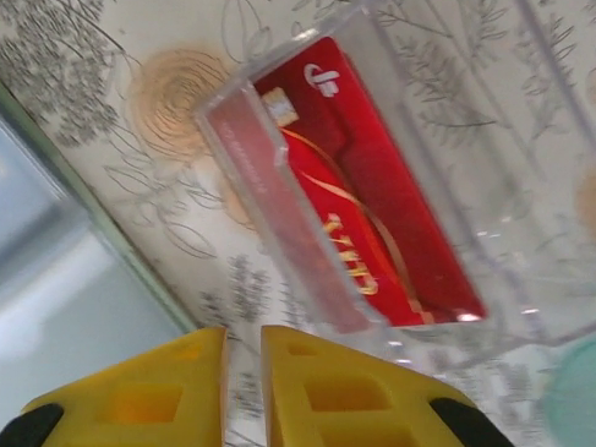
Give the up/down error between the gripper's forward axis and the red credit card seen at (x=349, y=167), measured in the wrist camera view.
14 millimeters up

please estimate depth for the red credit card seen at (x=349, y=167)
138 millimeters

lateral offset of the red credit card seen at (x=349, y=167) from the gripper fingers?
31 millimeters right

